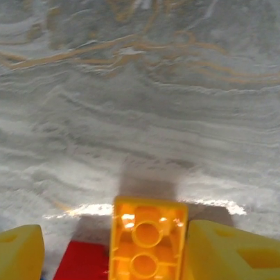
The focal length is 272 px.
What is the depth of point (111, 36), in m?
0.125
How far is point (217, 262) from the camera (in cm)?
6.9
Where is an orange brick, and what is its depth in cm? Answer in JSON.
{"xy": [146, 250], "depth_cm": 12.1}
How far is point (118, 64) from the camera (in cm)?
12.7
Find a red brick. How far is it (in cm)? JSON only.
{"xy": [80, 267], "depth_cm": 12.7}
